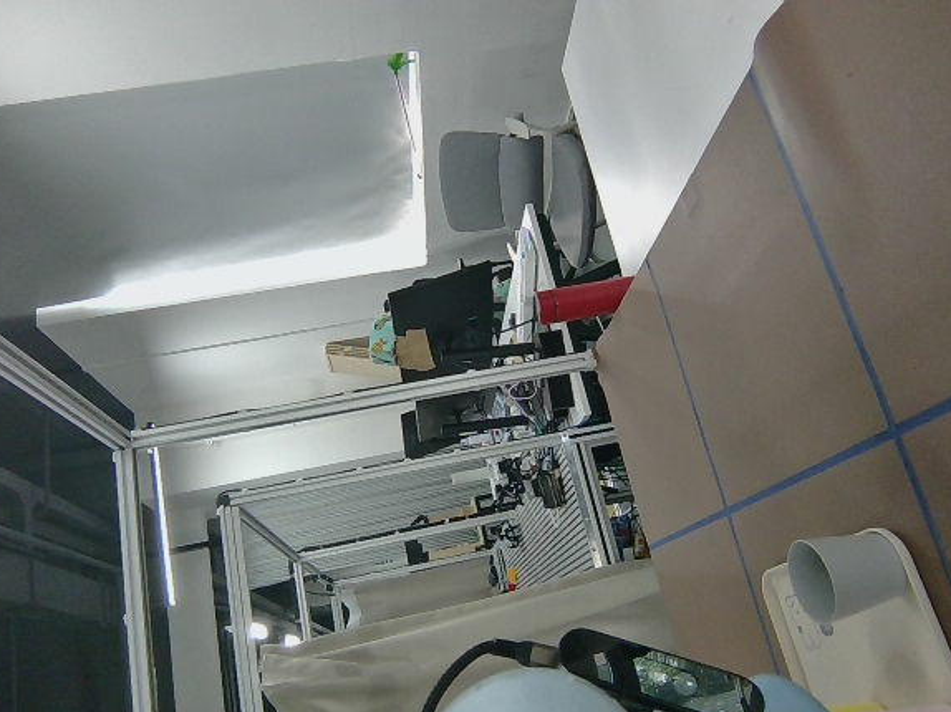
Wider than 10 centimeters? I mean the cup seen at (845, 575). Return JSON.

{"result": false}

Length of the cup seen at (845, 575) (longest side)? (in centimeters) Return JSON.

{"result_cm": 9.4}

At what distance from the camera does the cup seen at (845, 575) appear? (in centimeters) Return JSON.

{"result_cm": 66.5}

